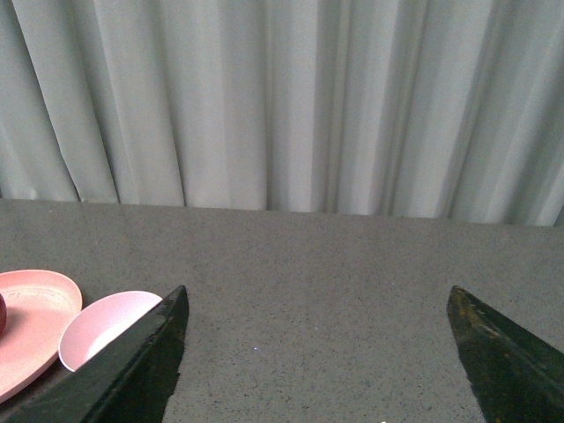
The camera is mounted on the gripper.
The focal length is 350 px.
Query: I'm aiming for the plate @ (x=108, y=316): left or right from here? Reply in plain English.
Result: Relative to the end effector, the plate @ (x=108, y=316) falls on the left.
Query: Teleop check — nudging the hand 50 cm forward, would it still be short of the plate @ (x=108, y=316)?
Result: no
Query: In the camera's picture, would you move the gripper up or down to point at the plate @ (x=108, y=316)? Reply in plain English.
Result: In image space, the end effector points at the plate @ (x=108, y=316) after moving down.
